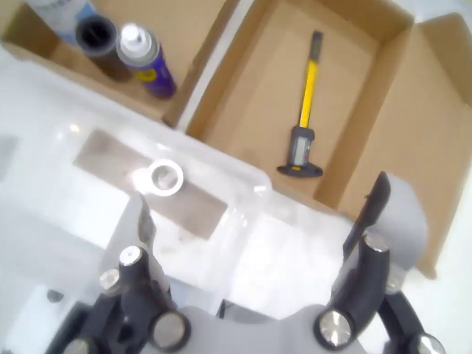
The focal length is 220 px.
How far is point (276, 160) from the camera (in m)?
0.337
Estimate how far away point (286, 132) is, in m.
0.340
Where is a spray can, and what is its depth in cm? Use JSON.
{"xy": [139, 49], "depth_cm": 21.0}
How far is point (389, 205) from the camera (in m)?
0.082
